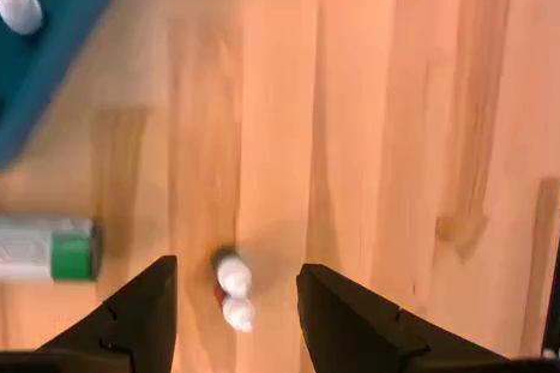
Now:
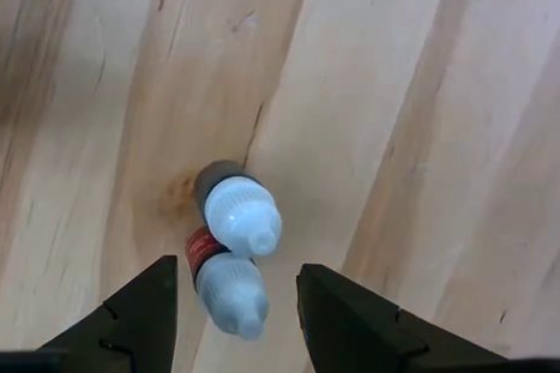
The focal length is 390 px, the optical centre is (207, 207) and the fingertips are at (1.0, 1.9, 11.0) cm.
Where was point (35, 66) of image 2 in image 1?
[122, 228]
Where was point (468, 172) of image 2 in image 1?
[360, 218]
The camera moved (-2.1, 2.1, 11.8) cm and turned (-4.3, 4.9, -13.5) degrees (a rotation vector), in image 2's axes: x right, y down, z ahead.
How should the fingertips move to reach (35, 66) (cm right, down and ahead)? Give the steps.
Match in image 1: (122, 228)
Lens distortion: small
Without the rotation = (122, 228) rotated by (4.3, -4.9, 13.5) degrees = (87, 174)
Shift in y = 174 - 66 = 108 px
Pixels from centre = 174 - 207 = -33 px
Depth = (focal length × move down - pixels from centre × move ahead) / shift = (390 × 2.1 - (-33) × 11.8) / 108 = (819 - (-389.4)) / 108 = 1208.4 / 108 = 11.2 cm
Right of the camera = (x - centre x) × depth / focal length = (35 - 207) × 11.2 / 390 = -4.9 cm
Down from the camera = (y - centre y) × depth / focal length = (66 - 207) × 11.2 / 390 = -4.0 cm
From the fingertips = (right, down, depth) - fingertips = (-4.9, -4.0, 11.2) - (1.0, 1.9, 11.0) = (-5.9, -5.9, 0.2) cm
Between the fingers? no
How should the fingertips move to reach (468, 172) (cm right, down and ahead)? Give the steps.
Match in image 1: (360, 218)
Lens distortion: small
Without the rotation = (360, 218) rotated by (4.3, -4.9, 13.5) degrees = (319, 220)
Shift in x = 319 - 468 = -149 px
Pixels from centre = 319 - 207 = 112 px
Depth = (focal length × move right - pixels from centre × move ahead) / shift = (390 × (-2.1) - 112 × 11.8) / (-149) = (-819 - 1321.6) / (-149) = -2140.6 / (-149) = 14.4 cm
Right of the camera ≈ 9.8 cm
Down from the camera ≈ -1.3 cm
From the fingertips = (right, down, depth) - fingertips = (9.8, -1.3, 14.4) - (1.0, 1.9, 11.0) = (8.8, -3.2, 3.4) cm
Between the fingers? no
